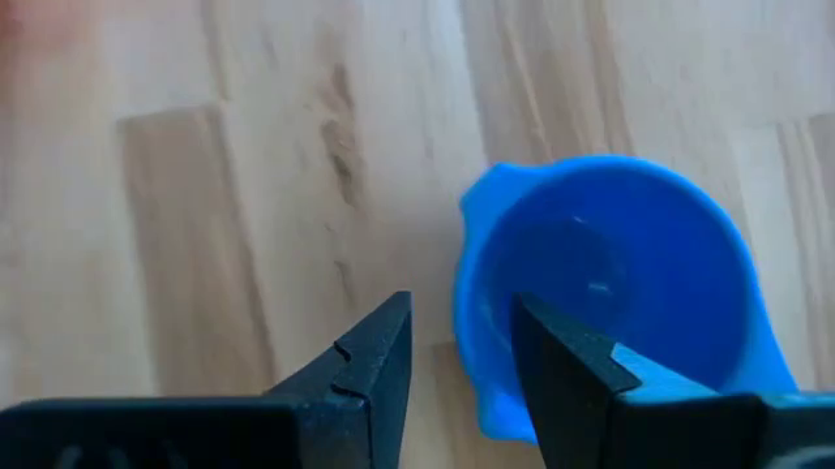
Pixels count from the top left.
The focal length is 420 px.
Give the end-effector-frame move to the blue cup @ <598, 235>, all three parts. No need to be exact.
Right: 48 mm; up: 5 mm; forward: 38 mm.
